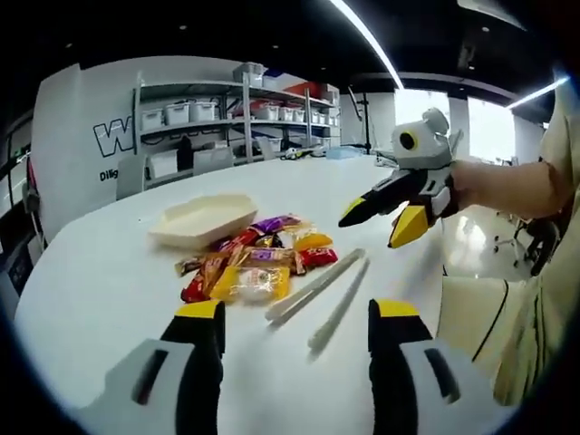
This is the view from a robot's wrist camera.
What's the range from the camera to the empty cream tray @ <204, 219>? [millimeters] Roughly is fine.

The depth is 352 millimeters.

How far away from the viewer does the surface at <272, 281> sit? [millimeters] Roughly is fine.

That's 175 millimeters.

Where along the depth axis is the surface at <321, 347>, counting from the camera? [millimeters] Roughly is fine.

Roughly 118 millimeters from the viewpoint.

which of the surface at <303, 310> and the surface at <311, 378> does the camera see from farther away

The farther one is the surface at <303, 310>.

Distance of the surface at <311, 378> relative to the empty cream tray @ <204, 219>? [millimeters] Roughly is fine.

It comes to 336 millimeters.

Guess how far the surface at <160, 256> is from the lens. [millimeters] Roughly is fine.

Roughly 238 millimeters.

What's the spatial distance between the surface at <368, 221> and the surface at <160, 256>? [millimeters] Roughly is fine.

Roughly 347 millimeters.

quick q: the surface at <254, 184> farther from cam than the surface at <368, 221>? Reply YES or NO.

YES.

